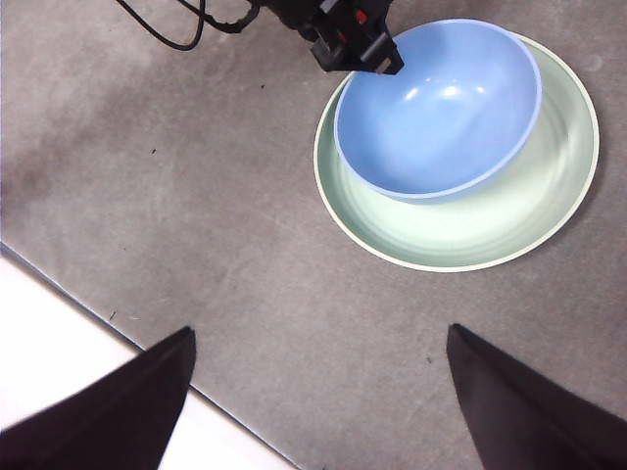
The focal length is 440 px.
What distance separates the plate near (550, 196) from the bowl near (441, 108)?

The distance is about 0.108m.

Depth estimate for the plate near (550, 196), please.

The camera is 0.313m from the plate near (550, 196).

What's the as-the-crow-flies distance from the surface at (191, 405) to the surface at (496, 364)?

Somewhere around 0.297m.

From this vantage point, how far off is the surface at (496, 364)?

It's 0.096m away.

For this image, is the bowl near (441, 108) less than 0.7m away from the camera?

yes

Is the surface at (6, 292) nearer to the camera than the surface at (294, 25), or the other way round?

the surface at (294, 25)

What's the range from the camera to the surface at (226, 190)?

It's roughly 0.391m from the lens.

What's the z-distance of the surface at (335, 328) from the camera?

Looks like 0.330m.

